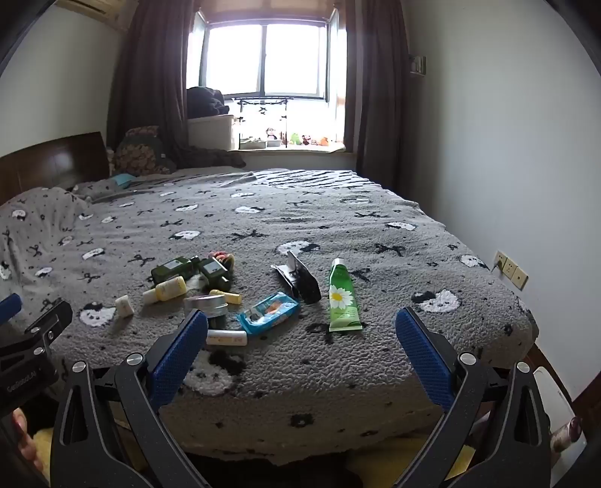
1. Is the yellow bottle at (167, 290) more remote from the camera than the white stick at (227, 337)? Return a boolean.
True
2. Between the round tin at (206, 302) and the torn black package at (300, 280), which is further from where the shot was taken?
The torn black package
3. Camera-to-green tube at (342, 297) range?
Around 14.1 inches
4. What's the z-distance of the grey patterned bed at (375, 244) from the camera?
Around 21.5 inches
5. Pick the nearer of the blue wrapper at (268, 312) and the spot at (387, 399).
The spot at (387, 399)
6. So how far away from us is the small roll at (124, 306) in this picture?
Around 11.3 inches
